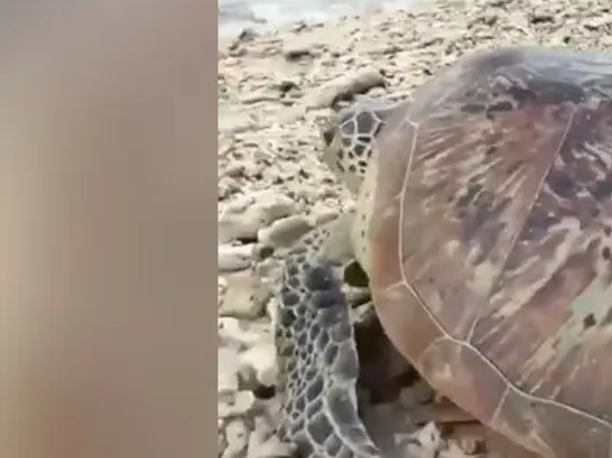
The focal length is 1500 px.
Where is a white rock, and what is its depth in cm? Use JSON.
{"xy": [344, 88], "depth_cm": 257.2}
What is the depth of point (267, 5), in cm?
255.2
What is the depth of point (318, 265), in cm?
253.6
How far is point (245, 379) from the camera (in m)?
2.531
